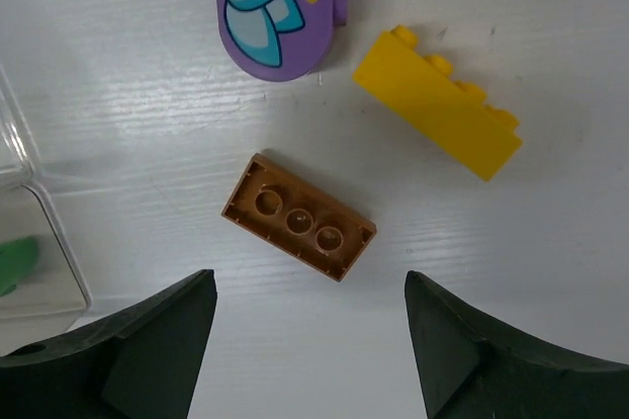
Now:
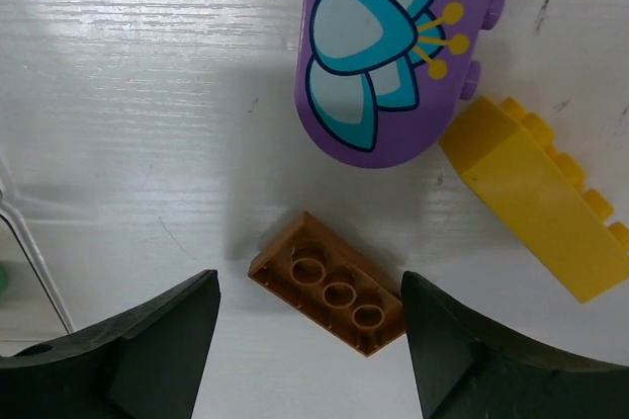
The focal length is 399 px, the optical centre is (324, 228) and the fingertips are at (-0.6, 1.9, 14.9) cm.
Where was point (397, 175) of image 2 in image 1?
[329, 112]
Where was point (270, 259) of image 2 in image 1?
[235, 195]
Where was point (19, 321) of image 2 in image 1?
[47, 294]
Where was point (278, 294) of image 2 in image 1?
[247, 228]
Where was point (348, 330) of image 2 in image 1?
[317, 258]
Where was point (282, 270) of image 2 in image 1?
[248, 206]
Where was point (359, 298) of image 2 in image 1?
[318, 224]
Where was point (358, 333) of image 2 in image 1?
[328, 261]
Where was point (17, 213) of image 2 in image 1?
[44, 189]
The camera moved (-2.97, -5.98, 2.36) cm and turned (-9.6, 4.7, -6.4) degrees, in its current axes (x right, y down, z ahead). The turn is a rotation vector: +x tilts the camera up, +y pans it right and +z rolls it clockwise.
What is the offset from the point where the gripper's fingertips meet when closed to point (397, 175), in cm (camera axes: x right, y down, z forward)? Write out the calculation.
Same point in image 1: (329, 112)
Lens distortion: small
Without the rotation = (329, 112) rotated by (9.6, -4.7, 6.4) degrees = (313, 34)
Disparity in y = 34 - 175 = -141 px
Pixels from centre = 34 - 228 = -194 px
Depth = (focal length × move down - pixels from centre × move ahead) / disparity = (399 × (-5.98) - (-194) × 2.36) / (-141) = (-2386.02 - (-457.84)) / (-141) = -1928.18 / (-141) = 13.7 cm
Right of the camera = (x - centre x) × depth / focal length = (397 - 324) × 13.7 / 399 = 2.5 cm
Down from the camera = (y - centre y) × depth / focal length = (175 - 228) × 13.7 / 399 = -1.8 cm
Offset = (right, down, depth) - fingertips = (2.5, -1.8, 13.7) - (-0.6, 1.9, 14.9) = (3.1, -3.7, -1.2) cm
If I closed now, would that point be between the fingertips? no
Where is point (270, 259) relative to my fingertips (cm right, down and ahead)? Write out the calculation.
Same point in image 1: (235, 195)
Lens distortion: small
Without the rotation = (235, 195) rotated by (9.6, -4.7, 6.4) degrees = (205, 112)
Disparity in y = 112 - 259 = -147 px
Pixels from centre = 112 - 228 = -116 px
Depth = (focal length × move down - pixels from centre × move ahead) / disparity = (399 × (-5.98) - (-116) × 2.36) / (-147) = (-2386.02 - (-273.76)) / (-147) = -2112.26 / (-147) = 14.4 cm
Right of the camera = (x - centre x) × depth / focal length = (270 - 324) × 14.4 / 399 = -1.9 cm
Down from the camera = (y - centre y) × depth / focal length = (259 - 228) × 14.4 / 399 = 1.1 cm
Offset = (right, down, depth) - fingertips = (-1.9, 1.1, 14.4) - (-0.6, 1.9, 14.9) = (-1.3, -0.8, -0.5) cm
If I closed now, would that point be between the fingertips? yes
